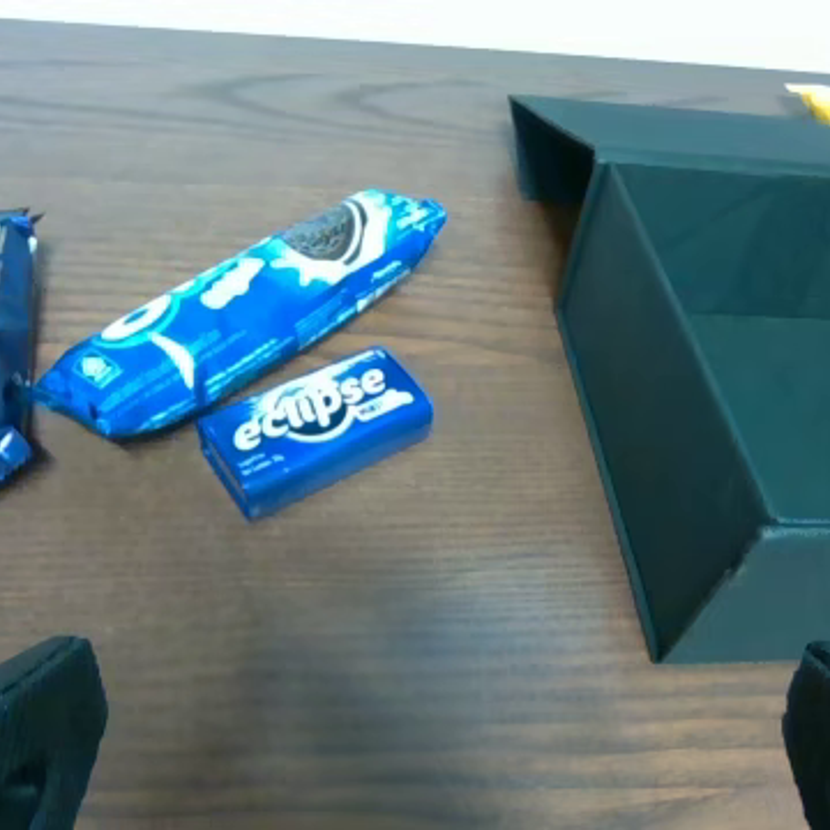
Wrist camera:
In which lateral direction, left or right, does the thin blue packet at (245,314) sit relative to the gripper? Return JSON.
Answer: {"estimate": "left"}
How far in front of the end effector tip, along its axis, is the thin blue packet at (245,314) (inches)? Return JSON.
Answer: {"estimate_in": 7.7}
